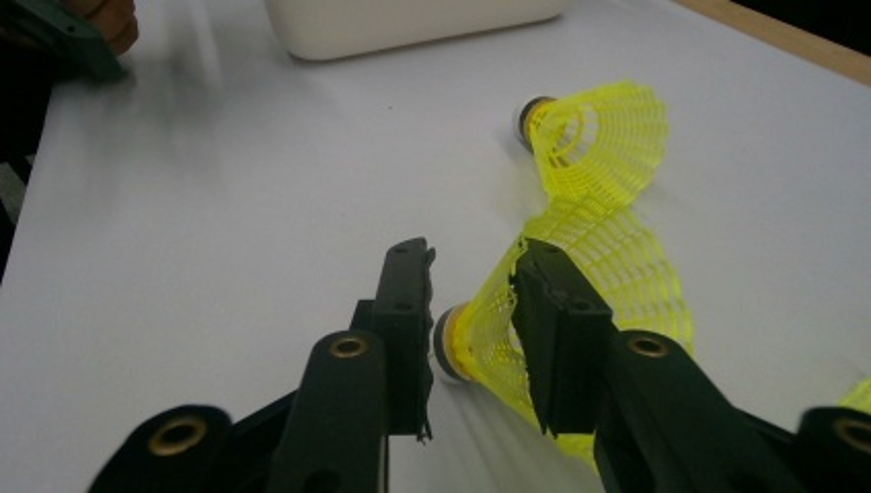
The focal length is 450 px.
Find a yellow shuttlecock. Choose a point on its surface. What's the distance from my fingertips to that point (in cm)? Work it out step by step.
Where the fingertips would meet: at (469, 280), depth ≈ 11.2 cm
Yellow shuttlecock: at (600, 169), depth ≈ 22.8 cm
Ahead = object depth - fingertip depth = 22.8 - 11.2 = 11.6 cm
Right of the fingertips ≈ 7.7 cm
Down from the fingertips ≈ -4.8 cm
Total distance = √(ahead² + right² + down²) = √(11.6² + 7.7² + (-4.8)²) = 14.7 cm
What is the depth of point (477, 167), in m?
0.244
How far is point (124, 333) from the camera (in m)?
0.178
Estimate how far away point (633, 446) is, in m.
0.067
